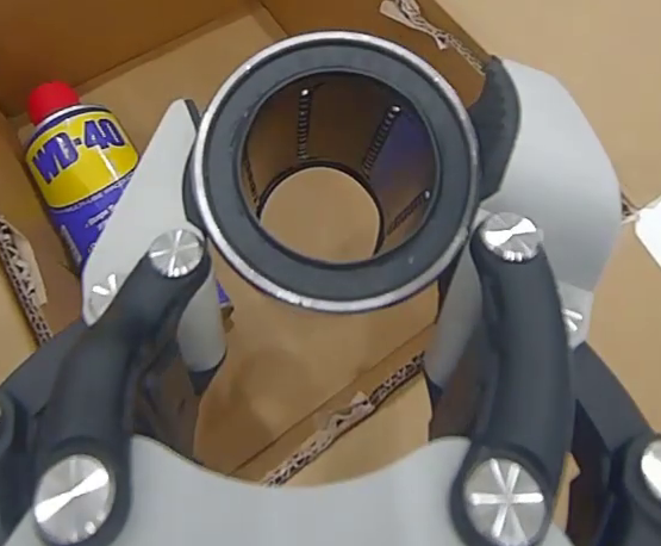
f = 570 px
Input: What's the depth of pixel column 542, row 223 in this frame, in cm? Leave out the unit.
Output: 9.1
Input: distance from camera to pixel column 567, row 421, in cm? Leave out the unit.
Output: 7.7
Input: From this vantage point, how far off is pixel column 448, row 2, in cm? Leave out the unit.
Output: 26.9
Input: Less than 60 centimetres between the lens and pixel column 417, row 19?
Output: Yep
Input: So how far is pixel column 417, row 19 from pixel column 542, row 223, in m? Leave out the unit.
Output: 0.227
